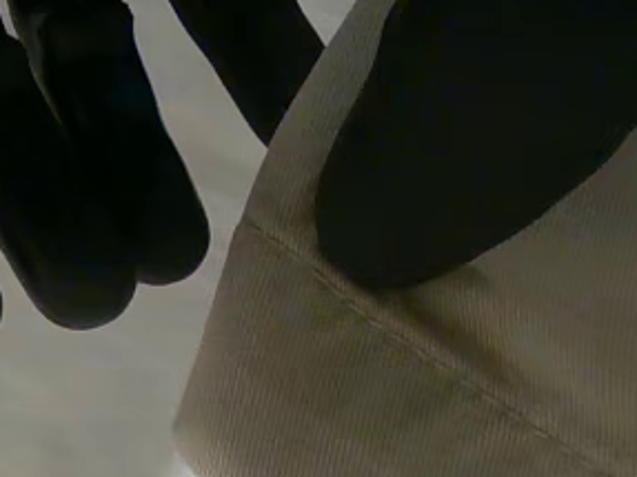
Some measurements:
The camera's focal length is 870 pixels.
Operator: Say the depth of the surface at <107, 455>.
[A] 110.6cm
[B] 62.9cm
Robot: [B] 62.9cm
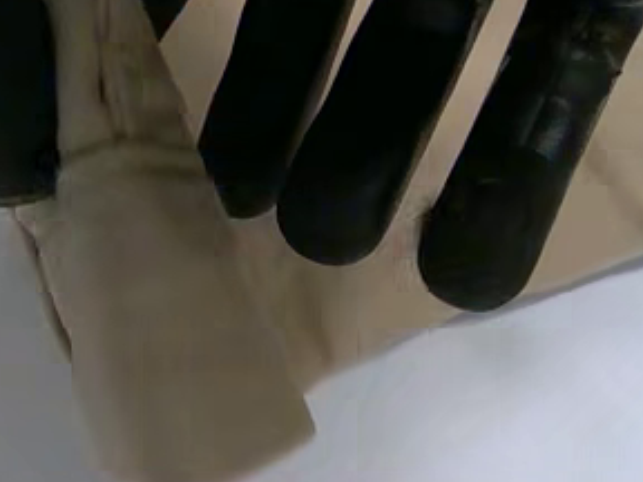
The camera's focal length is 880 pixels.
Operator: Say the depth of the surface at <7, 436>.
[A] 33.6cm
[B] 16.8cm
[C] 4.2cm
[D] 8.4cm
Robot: [B] 16.8cm
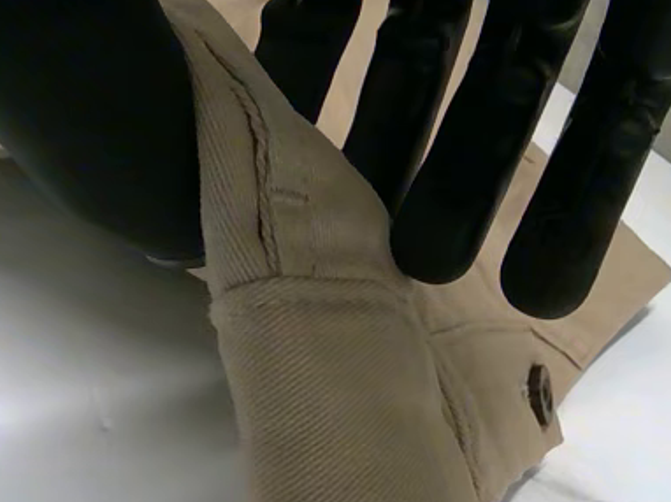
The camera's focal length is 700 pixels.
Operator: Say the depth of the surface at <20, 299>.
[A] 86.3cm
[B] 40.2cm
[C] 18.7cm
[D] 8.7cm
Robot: [C] 18.7cm
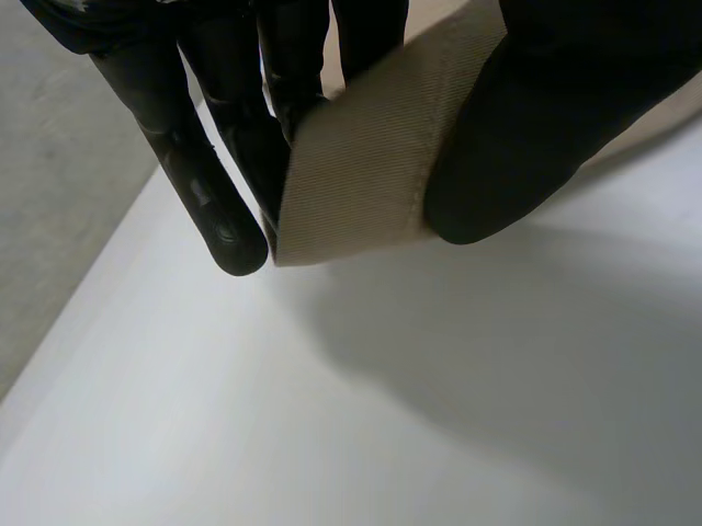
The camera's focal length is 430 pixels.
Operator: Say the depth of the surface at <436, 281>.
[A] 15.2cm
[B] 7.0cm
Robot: [A] 15.2cm
